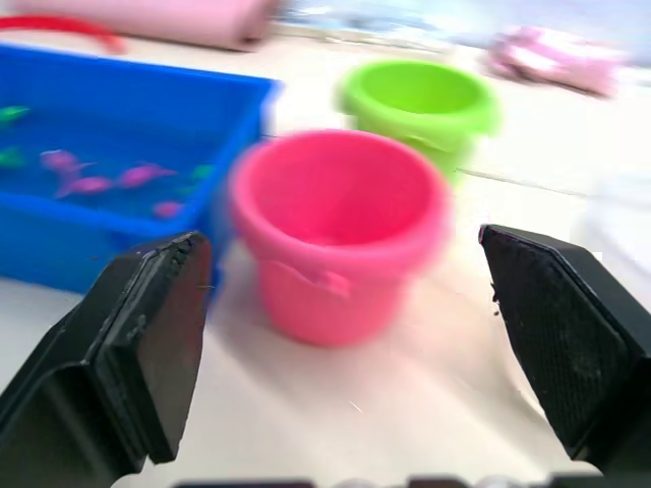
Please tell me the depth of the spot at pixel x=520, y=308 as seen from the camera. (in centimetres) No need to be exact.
8 cm
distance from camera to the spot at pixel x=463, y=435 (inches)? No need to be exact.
8 in
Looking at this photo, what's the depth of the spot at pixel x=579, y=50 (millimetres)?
528 mm
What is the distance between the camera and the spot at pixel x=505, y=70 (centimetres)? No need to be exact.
54 cm
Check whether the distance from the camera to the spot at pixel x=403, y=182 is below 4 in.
no
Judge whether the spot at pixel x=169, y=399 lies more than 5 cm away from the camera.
yes
